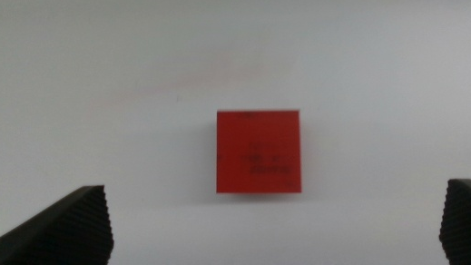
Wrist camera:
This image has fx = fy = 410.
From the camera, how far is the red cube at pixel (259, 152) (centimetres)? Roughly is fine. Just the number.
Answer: 26
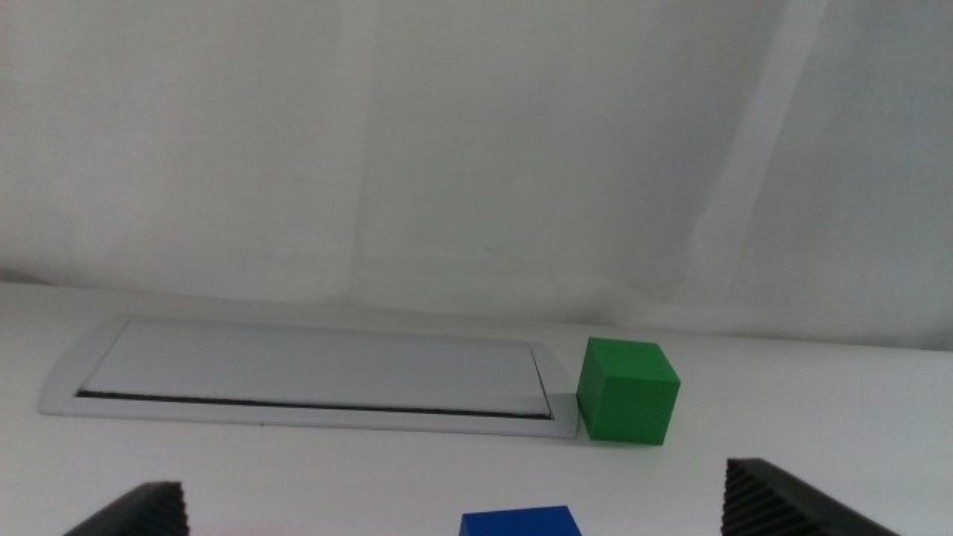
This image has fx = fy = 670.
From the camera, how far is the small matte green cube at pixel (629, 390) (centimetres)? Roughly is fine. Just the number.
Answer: 43
